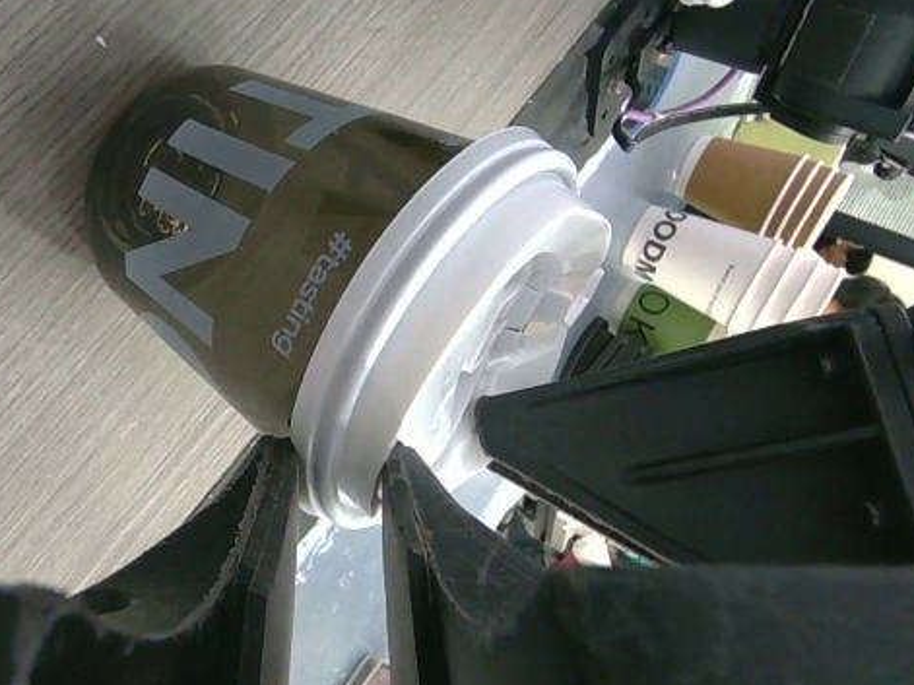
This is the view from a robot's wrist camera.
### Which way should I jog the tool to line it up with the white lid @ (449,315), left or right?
right

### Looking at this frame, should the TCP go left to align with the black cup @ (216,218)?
yes

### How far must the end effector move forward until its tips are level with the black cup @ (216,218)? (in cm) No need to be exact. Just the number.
4

